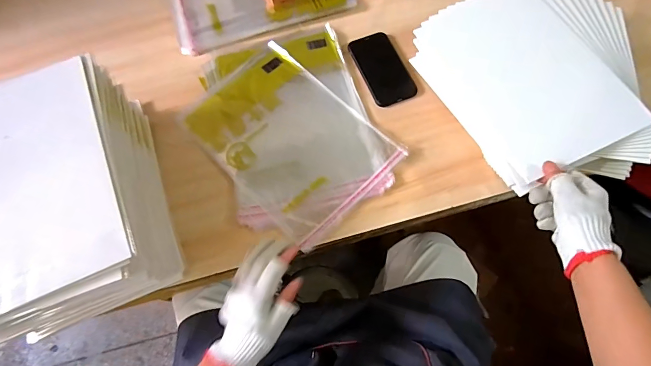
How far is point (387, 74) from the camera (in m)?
0.657
